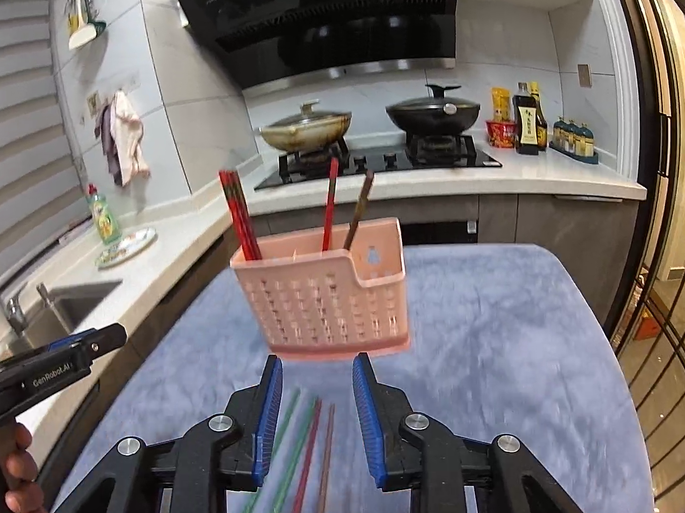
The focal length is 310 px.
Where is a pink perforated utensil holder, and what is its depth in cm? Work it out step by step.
Location: (338, 303)
Opposite edges: (249, 304), (405, 282)
Size in the image = √((405 − 249)² + (304 − 282)²) = 158 px
Real size ≈ 17.8 cm
Distance from the camera = focal length × real size ÷ size in the image = 310 × 17.8 ÷ 158 = 34.9 cm
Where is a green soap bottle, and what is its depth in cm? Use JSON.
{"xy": [106, 224], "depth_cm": 85.4}
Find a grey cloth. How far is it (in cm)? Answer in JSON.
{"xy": [509, 350], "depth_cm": 31.0}
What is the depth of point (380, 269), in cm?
35.8
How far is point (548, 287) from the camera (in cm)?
37.5
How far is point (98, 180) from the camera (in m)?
0.880
